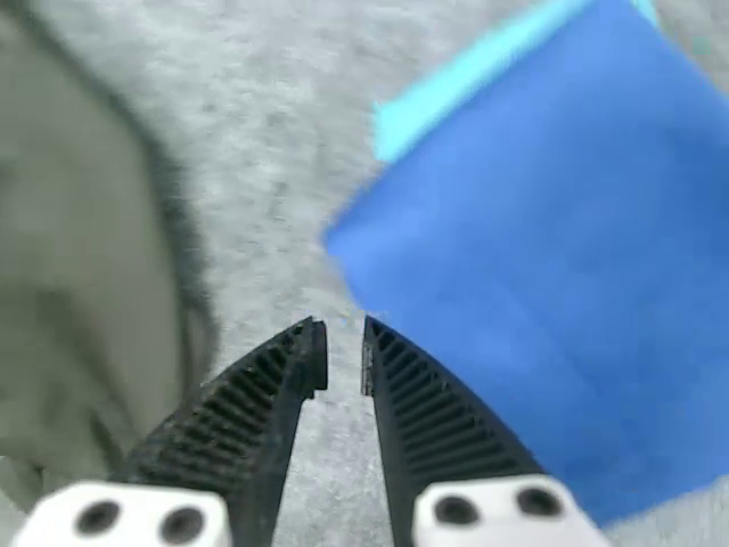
Question: Which has more distance from the camera: point <407, 279> or point <297, 172>?
A: point <407, 279> B: point <297, 172>
Answer: B

Question: distance from camera to point <22, 301>?
A: 9.9 inches B: 4.5 inches
Answer: A

Question: Given 20 inches, is point <482, 350> nearer the camera than that?
A: No B: Yes
Answer: B

Question: Report the depth value at point <182, 60>.
A: 17.8 inches B: 9.0 inches
Answer: B

Question: Which has more distance from the camera: point <455, 466> or point <455, 55>?
A: point <455, 466> B: point <455, 55>
Answer: B

